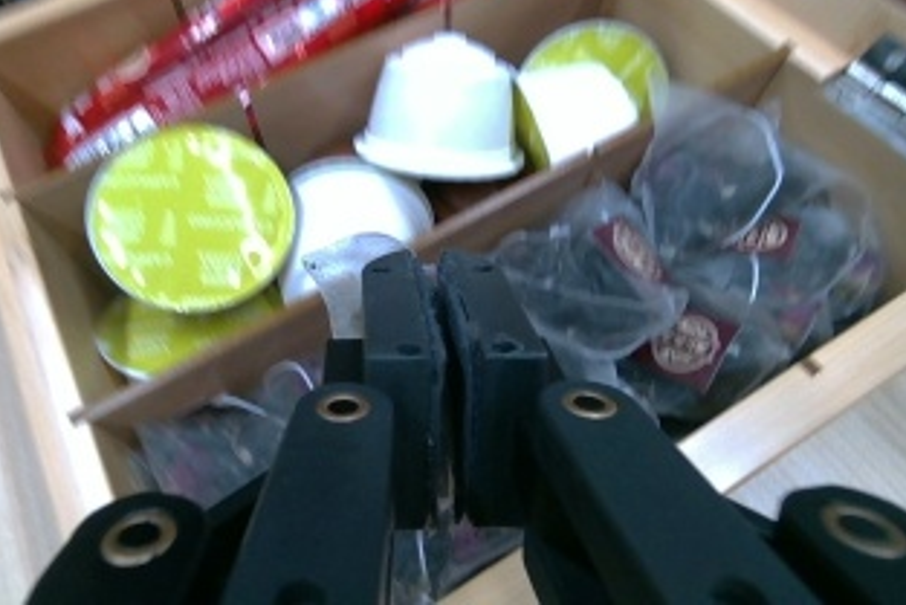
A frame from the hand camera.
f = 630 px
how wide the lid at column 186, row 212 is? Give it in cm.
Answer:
The physical width of the lid at column 186, row 212 comes out to 5.3 centimetres.
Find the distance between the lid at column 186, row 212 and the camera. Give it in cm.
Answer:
From where the picture was taken, the lid at column 186, row 212 is about 16.6 centimetres away.
